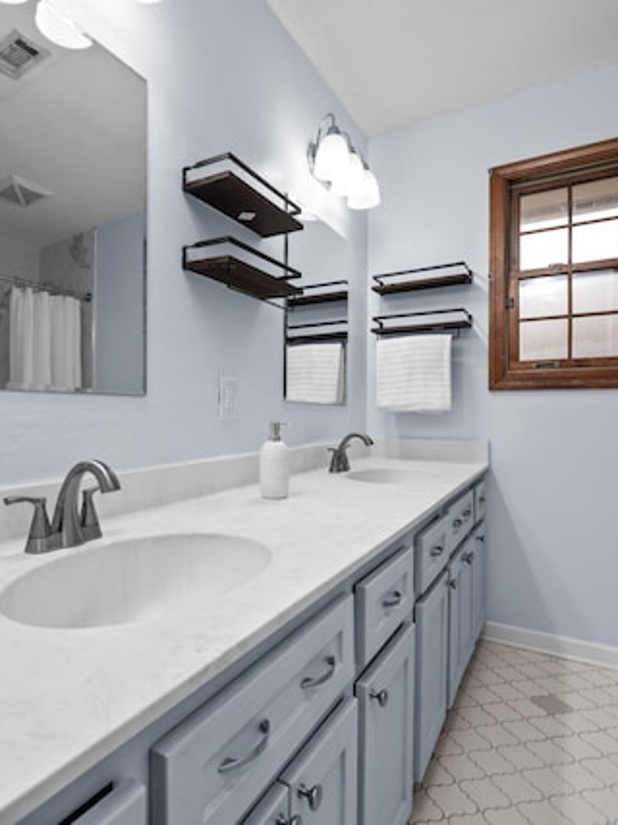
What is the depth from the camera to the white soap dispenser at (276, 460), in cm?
132.3
